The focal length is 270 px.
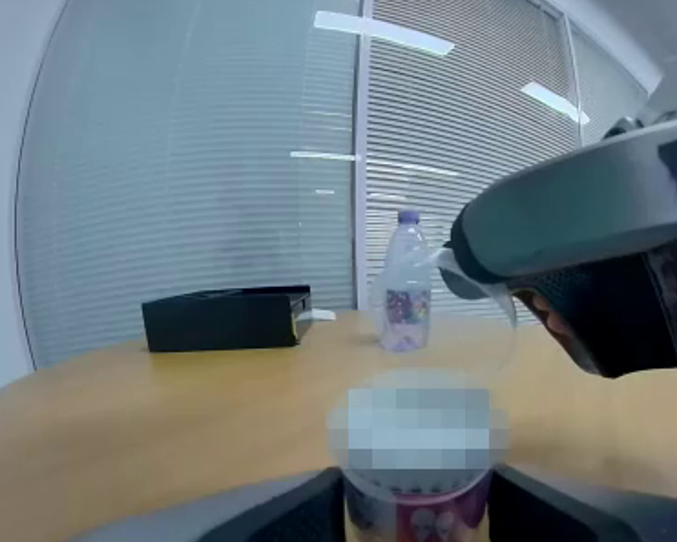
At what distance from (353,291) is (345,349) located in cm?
45.6

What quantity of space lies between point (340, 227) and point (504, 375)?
668 mm

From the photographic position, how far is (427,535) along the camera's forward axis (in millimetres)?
50

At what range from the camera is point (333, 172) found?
2.764 ft

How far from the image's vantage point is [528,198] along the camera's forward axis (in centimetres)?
6.3

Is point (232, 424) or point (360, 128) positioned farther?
point (360, 128)

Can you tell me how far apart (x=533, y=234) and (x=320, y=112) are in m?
0.909

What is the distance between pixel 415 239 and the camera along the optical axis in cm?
38.1

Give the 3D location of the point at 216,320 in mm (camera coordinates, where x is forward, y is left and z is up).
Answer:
(426, 191, -70)

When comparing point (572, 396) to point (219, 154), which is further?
point (219, 154)

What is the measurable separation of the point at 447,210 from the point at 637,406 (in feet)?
2.793

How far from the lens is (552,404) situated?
0.174 meters

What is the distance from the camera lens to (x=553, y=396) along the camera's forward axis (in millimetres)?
186

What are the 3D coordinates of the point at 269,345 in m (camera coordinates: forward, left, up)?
(0.424, 0.110, -0.112)

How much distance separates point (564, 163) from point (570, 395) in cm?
25.0

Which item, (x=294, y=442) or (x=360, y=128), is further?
(x=360, y=128)

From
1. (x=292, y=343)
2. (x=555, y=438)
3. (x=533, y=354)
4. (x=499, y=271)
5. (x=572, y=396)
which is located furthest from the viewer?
(x=292, y=343)

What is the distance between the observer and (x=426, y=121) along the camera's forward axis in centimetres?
89.0

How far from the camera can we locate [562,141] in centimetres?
101.7

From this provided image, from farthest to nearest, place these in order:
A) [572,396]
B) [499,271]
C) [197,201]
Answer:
[197,201] → [572,396] → [499,271]

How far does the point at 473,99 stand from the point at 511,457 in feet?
3.894

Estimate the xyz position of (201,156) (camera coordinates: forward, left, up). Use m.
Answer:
(0.774, 0.387, 0.326)

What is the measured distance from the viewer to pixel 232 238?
794 mm
